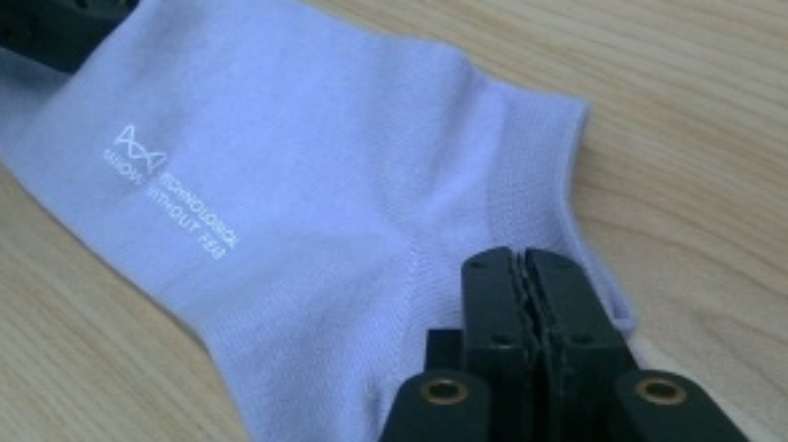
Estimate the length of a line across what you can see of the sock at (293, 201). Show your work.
Real span ≈ 7.8 cm
Edges: (171, 309), (461, 55)
Span in pixels = √((461 - 171)² + (309 - 55)²) = 386 px
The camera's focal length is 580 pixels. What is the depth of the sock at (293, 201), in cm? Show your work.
Depth = focal length × real span / span in pixels = 580 × 7.8 / 386 = 11.7 cm
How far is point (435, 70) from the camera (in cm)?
12.0
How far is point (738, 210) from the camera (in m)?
0.126
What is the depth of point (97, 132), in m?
0.134
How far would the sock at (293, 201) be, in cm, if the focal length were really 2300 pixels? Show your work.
Depth = focal length × real span / span in pixels = 2300 × 7.8 / 386 = 46.5 cm
